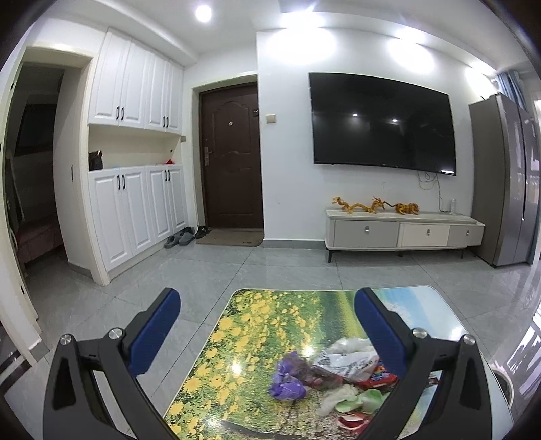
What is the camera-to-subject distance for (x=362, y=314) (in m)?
0.099

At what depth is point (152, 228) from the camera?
6.435 ft

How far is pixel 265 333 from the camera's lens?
1.278 feet

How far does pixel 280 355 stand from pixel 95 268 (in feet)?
5.610

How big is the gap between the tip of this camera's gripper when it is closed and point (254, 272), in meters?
1.511

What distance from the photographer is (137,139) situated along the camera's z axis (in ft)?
5.912

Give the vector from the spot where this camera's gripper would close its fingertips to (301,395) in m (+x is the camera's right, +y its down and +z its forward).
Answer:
(0.049, 0.204, 0.091)

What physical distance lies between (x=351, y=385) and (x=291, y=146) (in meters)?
1.848

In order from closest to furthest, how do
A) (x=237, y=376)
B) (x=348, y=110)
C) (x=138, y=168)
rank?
(x=237, y=376)
(x=348, y=110)
(x=138, y=168)

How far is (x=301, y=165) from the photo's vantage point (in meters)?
1.814

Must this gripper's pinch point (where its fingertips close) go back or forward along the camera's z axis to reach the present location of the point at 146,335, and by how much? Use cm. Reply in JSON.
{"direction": "back", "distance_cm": 5.9}

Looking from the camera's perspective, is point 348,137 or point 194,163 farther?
point 194,163

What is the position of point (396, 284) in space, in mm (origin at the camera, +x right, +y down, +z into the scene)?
(932, 409, 1258)

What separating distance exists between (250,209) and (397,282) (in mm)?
1915

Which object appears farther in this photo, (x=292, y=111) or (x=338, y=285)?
(x=292, y=111)

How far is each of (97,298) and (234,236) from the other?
1674 mm

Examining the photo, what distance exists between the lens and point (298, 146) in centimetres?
177.1

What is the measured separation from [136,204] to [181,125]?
4.167ft

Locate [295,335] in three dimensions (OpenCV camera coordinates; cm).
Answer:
(5.6, 21.7, 37.9)

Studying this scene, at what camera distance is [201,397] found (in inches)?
9.27

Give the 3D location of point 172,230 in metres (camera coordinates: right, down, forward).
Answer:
(-1.143, 0.024, 2.332)

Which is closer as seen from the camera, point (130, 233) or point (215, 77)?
point (130, 233)

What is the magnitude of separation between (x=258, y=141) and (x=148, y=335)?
2577mm

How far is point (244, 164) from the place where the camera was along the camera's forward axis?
252.1cm

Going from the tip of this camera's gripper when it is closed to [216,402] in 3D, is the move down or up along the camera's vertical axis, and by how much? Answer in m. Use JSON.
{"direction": "down", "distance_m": 0.233}

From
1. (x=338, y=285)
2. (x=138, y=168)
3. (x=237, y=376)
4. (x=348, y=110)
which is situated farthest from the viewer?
(x=138, y=168)

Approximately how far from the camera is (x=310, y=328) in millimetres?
394
